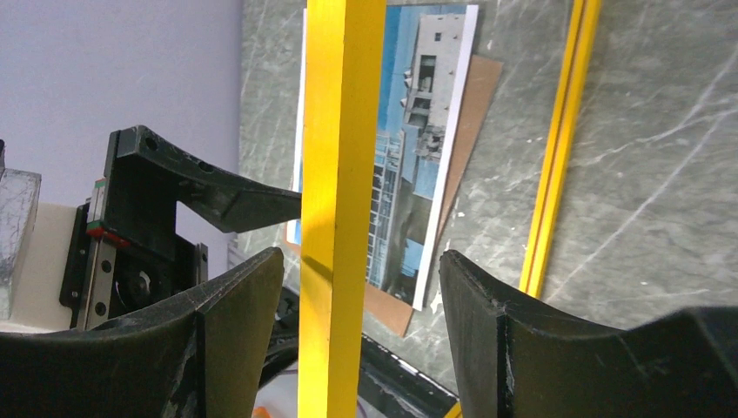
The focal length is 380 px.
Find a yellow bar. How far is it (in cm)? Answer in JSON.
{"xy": [345, 21], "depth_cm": 11.7}
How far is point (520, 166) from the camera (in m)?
0.42
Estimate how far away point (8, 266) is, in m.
0.12
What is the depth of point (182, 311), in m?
0.08
